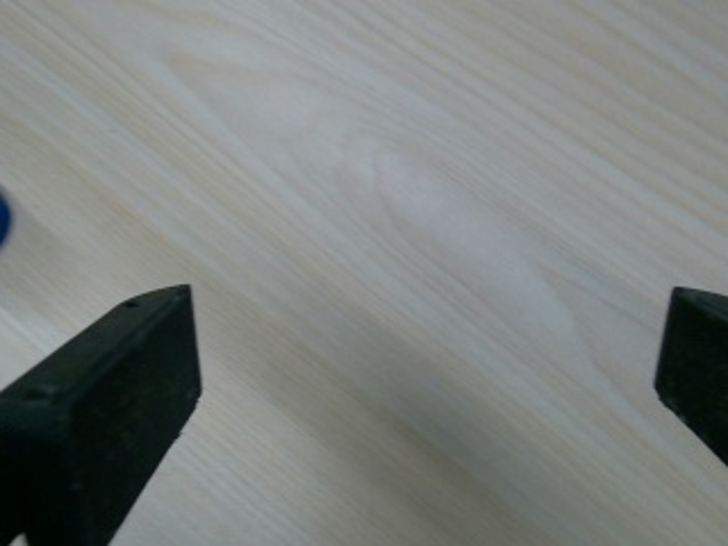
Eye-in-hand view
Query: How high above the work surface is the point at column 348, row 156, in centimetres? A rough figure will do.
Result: It's 0 cm up.
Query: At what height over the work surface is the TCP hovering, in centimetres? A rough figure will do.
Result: The tips are 5 cm up.
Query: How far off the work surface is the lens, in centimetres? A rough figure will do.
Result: The camera is at 16 cm.
